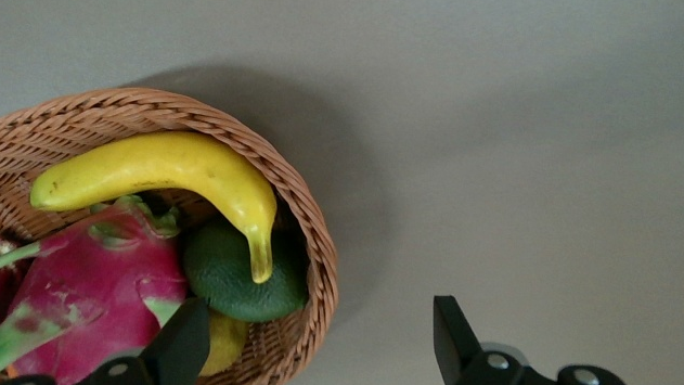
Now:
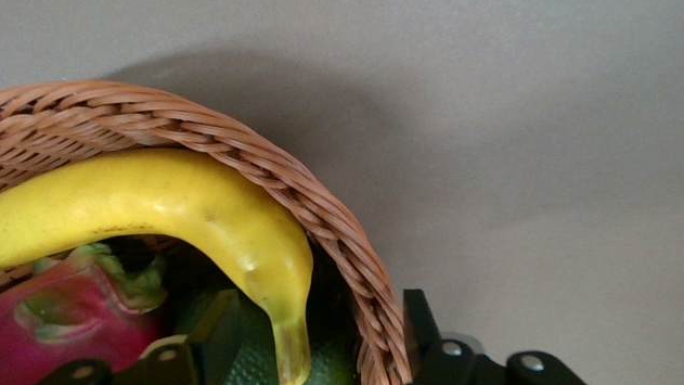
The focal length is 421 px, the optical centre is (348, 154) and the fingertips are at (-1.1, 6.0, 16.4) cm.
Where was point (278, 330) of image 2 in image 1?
[252, 245]
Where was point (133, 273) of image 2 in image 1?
[158, 215]
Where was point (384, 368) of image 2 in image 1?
[320, 275]
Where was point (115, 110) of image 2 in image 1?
[154, 106]
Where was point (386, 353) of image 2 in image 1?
[321, 265]
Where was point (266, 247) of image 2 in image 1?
[245, 195]
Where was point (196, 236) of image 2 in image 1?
[202, 187]
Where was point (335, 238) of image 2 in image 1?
[288, 188]
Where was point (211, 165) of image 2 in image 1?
[212, 142]
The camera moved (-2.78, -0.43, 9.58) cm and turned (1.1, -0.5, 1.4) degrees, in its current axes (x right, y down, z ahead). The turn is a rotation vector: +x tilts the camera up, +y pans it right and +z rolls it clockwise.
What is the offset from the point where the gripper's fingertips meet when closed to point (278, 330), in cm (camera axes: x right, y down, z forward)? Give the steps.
Match in image 1: (252, 245)
Lens distortion: small
Corrected for the turn = (252, 245) rotated by (-1.1, 0.5, -1.4) degrees = (258, 256)
Disparity in y = 256 - 330 = -74 px
Pixels from centre = 256 - 154 = 102 px
Depth = (focal length * move down - pixels from centre * move ahead) / disparity = (421 * (-0.43) - 102 * 9.58) / (-74) = (-181.03 - 977.16) / (-74) = -1158.19 / (-74) = 15.7 cm
Right of the camera = (x - centre x) * depth / focal length = (278 - 348) * 15.7 / 421 = -2.6 cm
Down from the camera = (y - centre y) * depth / focal length = (330 - 154) * 15.7 / 421 = 6.6 cm
From the fingertips = (right, down, depth) - fingertips = (-2.6, 6.6, 15.7) - (-1.1, 6.0, 16.4) = (-1.5, 0.6, -0.7) cm
Is that point where the fingertips would close? yes
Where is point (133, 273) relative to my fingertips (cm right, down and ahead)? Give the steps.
Match in image 1: (158, 215)
Lens distortion: small
Corrected for the turn = (158, 215) rotated by (-1.1, 0.5, -1.4) degrees = (163, 228)
Disparity in y = 228 - 273 = -45 px
Pixels from centre = 228 - 154 = 74 px
Depth = (focal length * move down - pixels from centre * move ahead) / disparity = (421 * (-0.43) - 74 * 9.58) / (-45) = (-181.03 - 708.92) / (-45) = -889.95 / (-45) = 19.8 cm
Right of the camera = (x - centre x) * depth / focal length = (133 - 348) * 19.8 / 421 = -10.1 cm
Down from the camera = (y - centre y) * depth / focal length = (273 - 154) * 19.8 / 421 = 5.6 cm
From the fingertips = (right, down, depth) - fingertips = (-10.1, 5.6, 19.8) - (-1.1, 6.0, 16.4) = (-9.0, -0.4, 3.4) cm
Is that point where the fingertips would close? no
